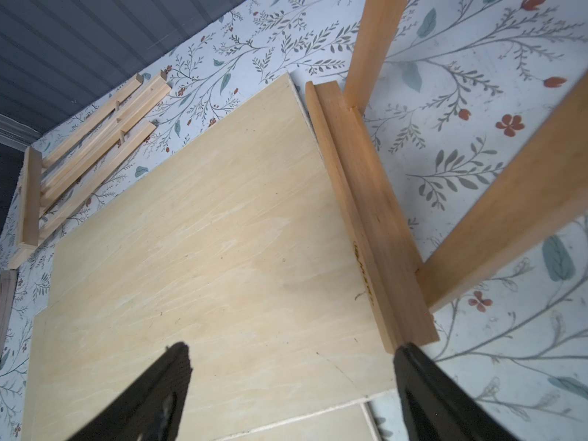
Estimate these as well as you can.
Question: What's the extra depth of the spot at pixel (x=159, y=168) beyond the spot at pixel (x=213, y=361)? Tell me briefly.
Answer: Around 11.5 cm deeper.

Question: Could you figure out which of the spot at pixel (x=338, y=56) and the spot at pixel (x=360, y=35) is farther away? Answer in a sentence.
Answer: The spot at pixel (x=338, y=56) is deeper.

Question: Give the depth of the spot at pixel (x=411, y=190) relative to the camera. Answer in a sentence.
Answer: Its depth is about 20.0 cm.

Question: What's the as-the-crow-flies distance from the spot at pixel (x=338, y=56) to the spot at pixel (x=42, y=296)? Answer in a sentence.
Answer: The distance is about 56.0 cm.

Question: The spot at pixel (x=42, y=296) vs the spot at pixel (x=456, y=314): is the first one farther from the camera? Reply YES or NO.
Answer: YES

